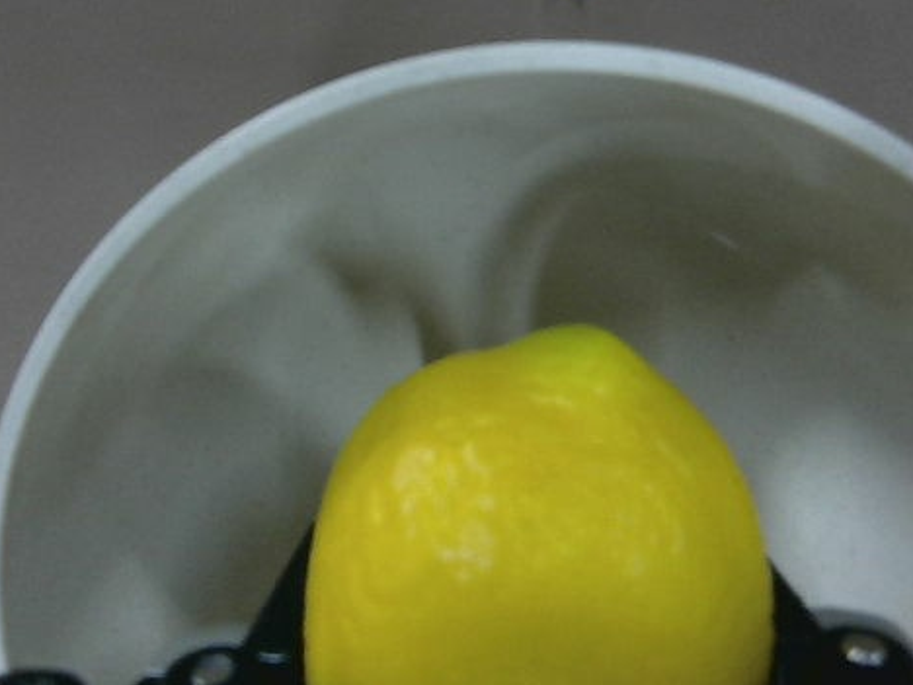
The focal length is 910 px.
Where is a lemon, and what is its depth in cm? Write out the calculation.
Position in the image: (539, 523)
Edge pixels: (320, 513), (755, 513)
Size in pixels = 755 - 320 = 435 px
True size ≈ 6.3 cm
Depth = focal length * true size / size in pixels = 910 * 6.3 / 435 = 13.2 cm
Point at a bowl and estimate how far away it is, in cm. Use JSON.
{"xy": [851, 315], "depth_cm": 17.7}
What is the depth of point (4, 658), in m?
0.14
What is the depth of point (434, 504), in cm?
12.2
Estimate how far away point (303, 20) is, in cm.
17.6
